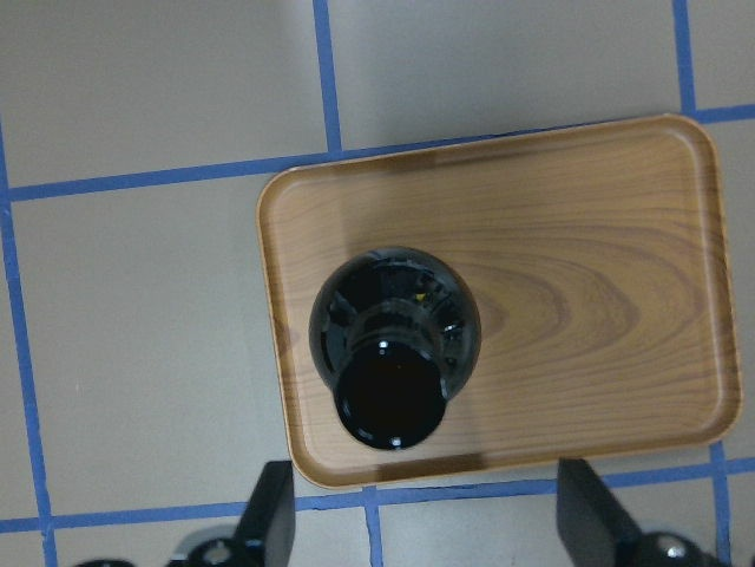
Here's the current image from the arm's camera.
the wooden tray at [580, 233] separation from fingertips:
10 inches.
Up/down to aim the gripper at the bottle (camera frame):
Up.
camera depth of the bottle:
8 inches.
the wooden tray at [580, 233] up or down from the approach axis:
Up.
